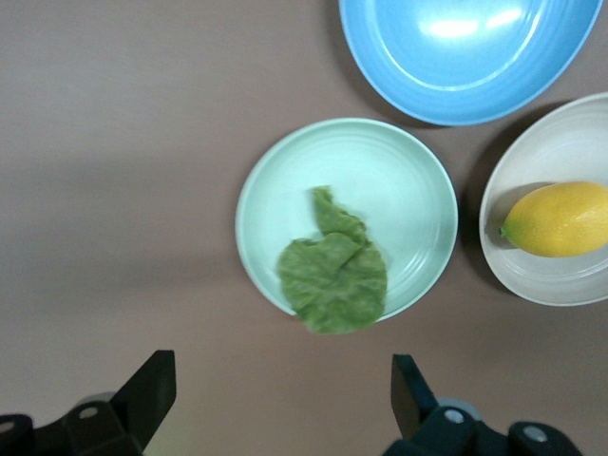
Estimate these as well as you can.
(1) If this photo were printed mirror-reversed across a two-page spread, which page would the lemon be on, left or right?
Solution: left
(2) Which border of the image, right or left, is farther from the blue plate at pixel 452,62?
Solution: left
(3) In an unaltered print of this photo, which half, right or left, should you tell a friend to check for the lemon?
Solution: right
(4) Suppose the blue plate at pixel 452,62 moved straight down the image without any sideways drift. Would it end up in the right half of the frame?
Solution: yes
